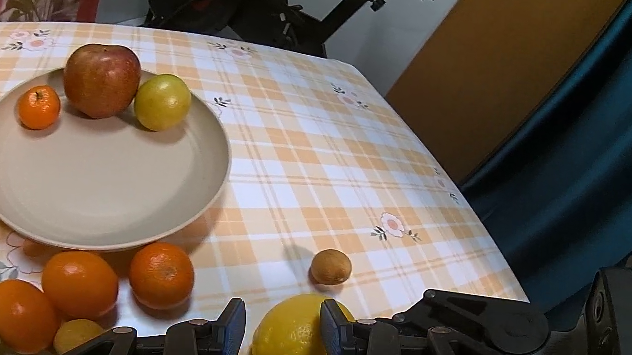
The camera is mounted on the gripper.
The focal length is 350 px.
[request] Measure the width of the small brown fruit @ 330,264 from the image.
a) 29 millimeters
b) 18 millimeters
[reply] a
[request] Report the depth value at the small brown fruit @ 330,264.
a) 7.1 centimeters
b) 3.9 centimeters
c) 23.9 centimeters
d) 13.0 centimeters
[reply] c
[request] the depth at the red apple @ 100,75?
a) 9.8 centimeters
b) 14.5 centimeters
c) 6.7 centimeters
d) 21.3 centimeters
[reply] d
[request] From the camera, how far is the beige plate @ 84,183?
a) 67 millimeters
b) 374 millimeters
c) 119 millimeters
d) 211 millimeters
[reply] d
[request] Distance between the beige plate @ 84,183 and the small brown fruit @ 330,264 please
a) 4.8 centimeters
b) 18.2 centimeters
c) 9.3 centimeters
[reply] b
